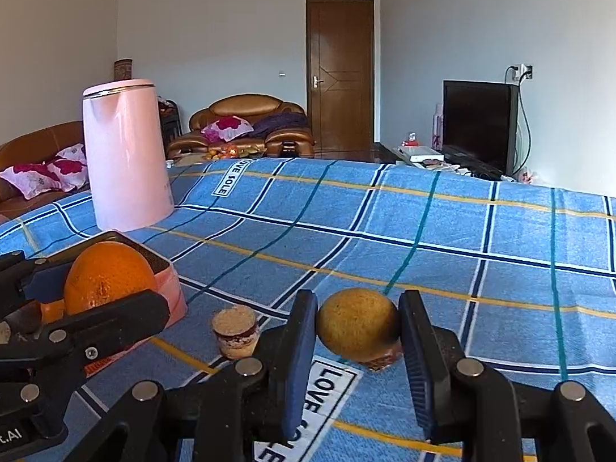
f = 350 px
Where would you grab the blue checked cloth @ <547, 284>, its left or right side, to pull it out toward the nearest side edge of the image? right
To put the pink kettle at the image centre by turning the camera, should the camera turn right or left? left
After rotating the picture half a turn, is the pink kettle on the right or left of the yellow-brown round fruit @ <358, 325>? right
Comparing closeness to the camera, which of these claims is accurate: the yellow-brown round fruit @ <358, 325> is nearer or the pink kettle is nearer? the yellow-brown round fruit is nearer
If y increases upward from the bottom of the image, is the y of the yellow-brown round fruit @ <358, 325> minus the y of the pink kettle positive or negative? negative
